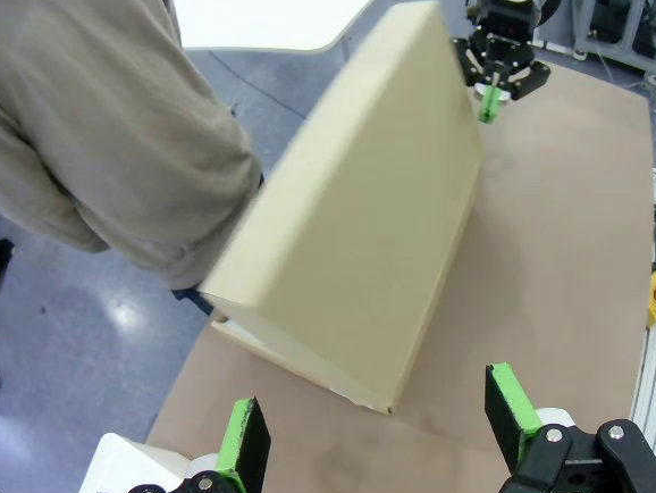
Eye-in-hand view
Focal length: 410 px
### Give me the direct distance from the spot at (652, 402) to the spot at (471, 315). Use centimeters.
39.2 centimetres

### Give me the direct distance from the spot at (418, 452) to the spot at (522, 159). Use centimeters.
47.6 centimetres

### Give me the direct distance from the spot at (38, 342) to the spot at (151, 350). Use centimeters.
78.9 centimetres

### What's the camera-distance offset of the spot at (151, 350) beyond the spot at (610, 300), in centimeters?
114.3 centimetres

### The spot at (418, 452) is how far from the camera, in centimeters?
44.5 centimetres

